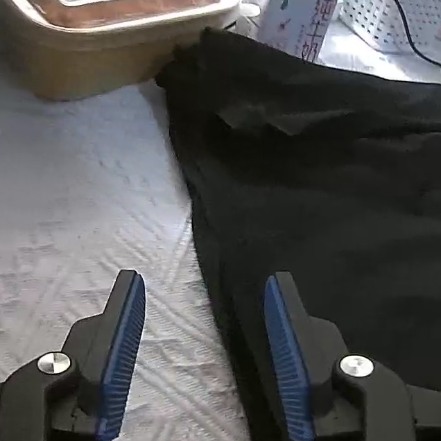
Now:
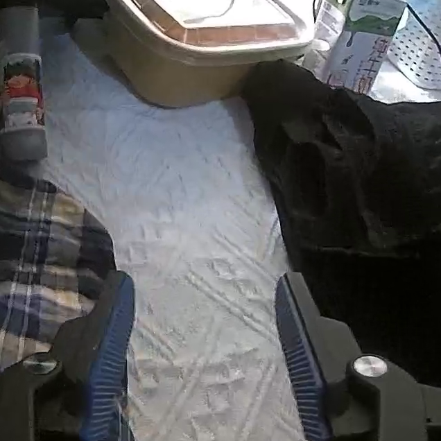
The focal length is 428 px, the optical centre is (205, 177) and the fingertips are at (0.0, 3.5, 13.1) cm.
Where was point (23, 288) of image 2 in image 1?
out of view
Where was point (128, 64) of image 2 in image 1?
[17, 56]
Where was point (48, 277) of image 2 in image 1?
out of view
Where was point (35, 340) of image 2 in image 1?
out of view
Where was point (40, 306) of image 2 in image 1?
out of view
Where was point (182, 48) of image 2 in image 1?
[60, 31]
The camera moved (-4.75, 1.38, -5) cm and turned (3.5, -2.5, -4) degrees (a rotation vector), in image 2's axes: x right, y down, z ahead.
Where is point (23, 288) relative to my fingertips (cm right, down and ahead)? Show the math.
In image 1: out of view, so can't triangulate
Estimated depth ~ 15.9 cm
Right of the camera ~ -7.4 cm
Down from the camera ~ 4.5 cm
From the fingertips = (right, down, depth) - fingertips = (-7.4, 4.5, 15.9) - (0.0, 3.5, 13.1) = (-7.4, 1.0, 2.8) cm
Between the fingers? no
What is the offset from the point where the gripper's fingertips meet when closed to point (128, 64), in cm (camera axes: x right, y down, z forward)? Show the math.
In image 1: (17, 56)
Lens distortion: too large to triangulate
Estimated depth ~ 30.3 cm
Right of the camera ~ -5.6 cm
Down from the camera ~ -8.3 cm
From the fingertips = (right, down, depth) - fingertips = (-5.6, -8.3, 30.3) - (0.0, 3.5, 13.1) = (-5.6, -11.8, 17.2) cm
Between the fingers? no
